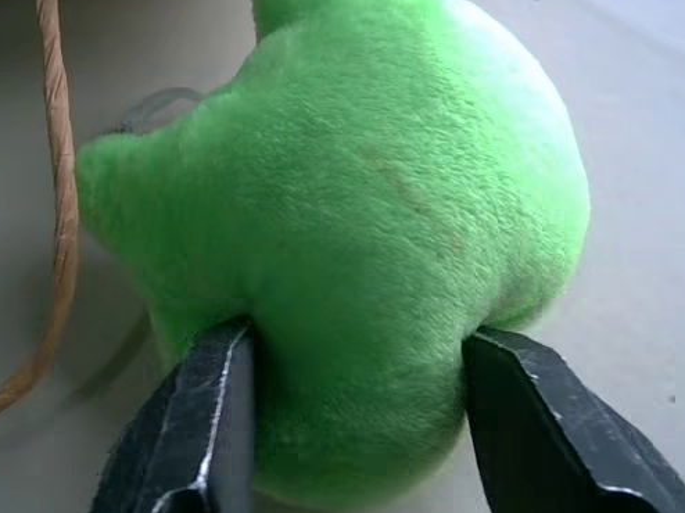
distance camera the spot at [515, 336] Answer: I'd say 0.085 m.
What's the depth of the spot at [443, 122] in this frame? Answer: Roughly 0.087 m.
Give me the range from the camera to the spot at [176, 308]. Answer: 0.096 m.
What's the depth of the spot at [178, 327] in this frame? Answer: The spot at [178, 327] sits about 0.097 m away.
